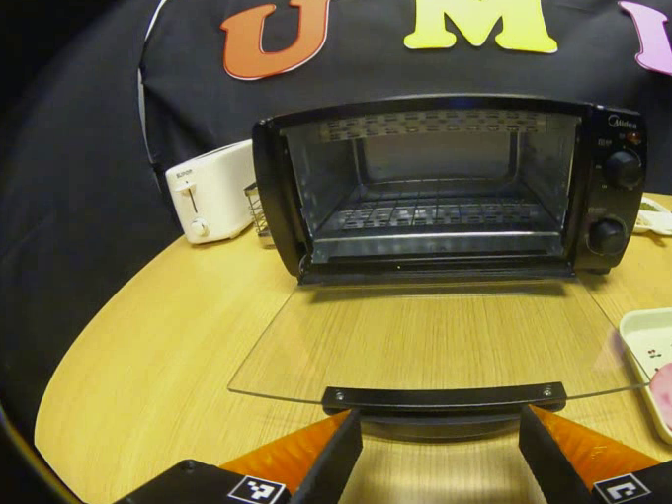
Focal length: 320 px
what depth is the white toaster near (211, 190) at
44.8 cm

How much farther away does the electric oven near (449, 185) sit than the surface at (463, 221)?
11.9 cm

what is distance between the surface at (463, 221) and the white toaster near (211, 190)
36.3 cm

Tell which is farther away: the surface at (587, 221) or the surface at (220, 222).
the surface at (220, 222)

